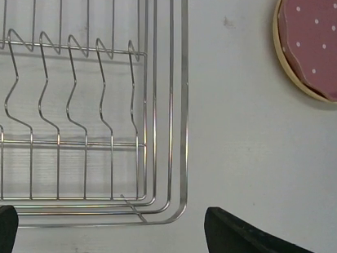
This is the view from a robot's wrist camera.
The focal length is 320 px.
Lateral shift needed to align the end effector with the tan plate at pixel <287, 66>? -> right: 219 millimetres
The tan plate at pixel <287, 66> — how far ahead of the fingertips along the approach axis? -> 290 millimetres
